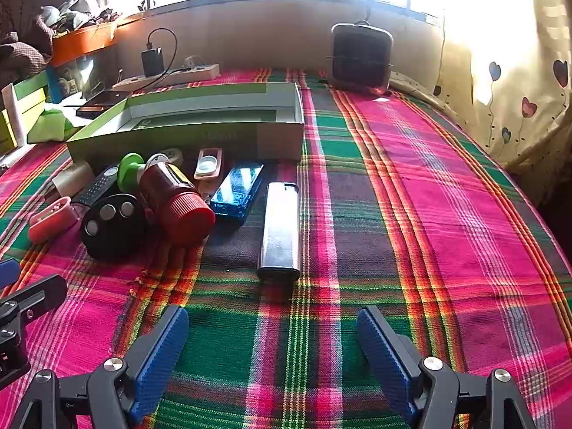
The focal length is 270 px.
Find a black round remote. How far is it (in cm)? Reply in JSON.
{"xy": [110, 222], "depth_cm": 14.2}
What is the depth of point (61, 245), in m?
0.156
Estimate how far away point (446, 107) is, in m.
0.428
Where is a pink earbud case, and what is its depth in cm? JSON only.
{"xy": [51, 218], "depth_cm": 15.3}
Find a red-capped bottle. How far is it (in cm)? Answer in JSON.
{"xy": [174, 199], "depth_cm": 14.3}
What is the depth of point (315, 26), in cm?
48.9
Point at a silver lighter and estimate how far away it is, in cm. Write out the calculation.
Pixel: (280, 231)
Opposite edges: (263, 230), (300, 231)
Size in pixels = sqrt((300 - 263)^2 + (231 - 230)^2) = 37 px
True size: about 2.1 cm
Depth = focal length * true size / size in pixels = 270 * 2.1 / 37 = 15.3 cm
